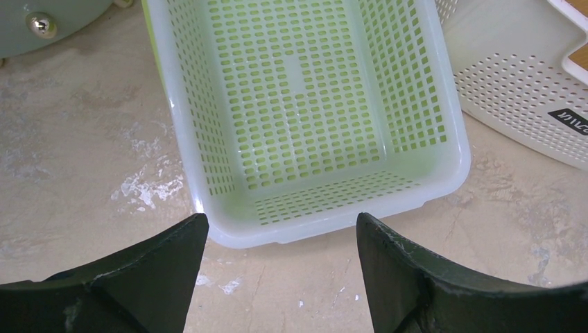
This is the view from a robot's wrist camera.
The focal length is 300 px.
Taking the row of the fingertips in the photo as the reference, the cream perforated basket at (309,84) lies above it.
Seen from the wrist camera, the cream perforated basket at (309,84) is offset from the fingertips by 0.8 in right.
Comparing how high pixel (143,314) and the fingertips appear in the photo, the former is lower.
